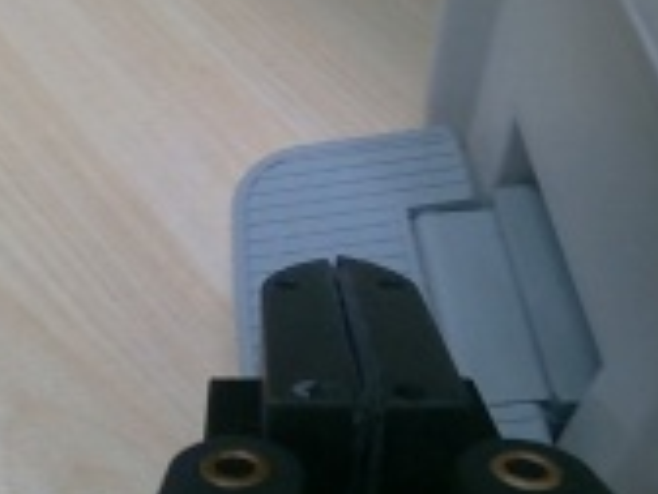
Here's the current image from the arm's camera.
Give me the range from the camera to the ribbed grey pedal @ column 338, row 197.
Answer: around 13 centimeters
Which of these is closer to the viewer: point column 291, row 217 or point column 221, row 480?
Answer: point column 221, row 480
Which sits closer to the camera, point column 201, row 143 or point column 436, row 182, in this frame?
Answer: point column 436, row 182
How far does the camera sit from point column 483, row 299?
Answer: around 11 centimeters
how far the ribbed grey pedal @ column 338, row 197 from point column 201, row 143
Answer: around 5 centimeters
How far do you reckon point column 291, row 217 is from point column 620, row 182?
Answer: around 5 centimeters
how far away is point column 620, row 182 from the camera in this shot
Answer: around 8 centimeters
